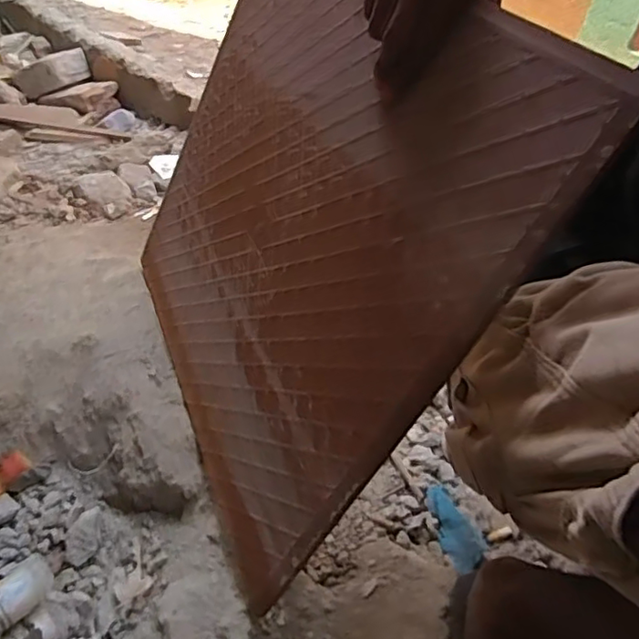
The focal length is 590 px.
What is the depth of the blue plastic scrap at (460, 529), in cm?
61.0
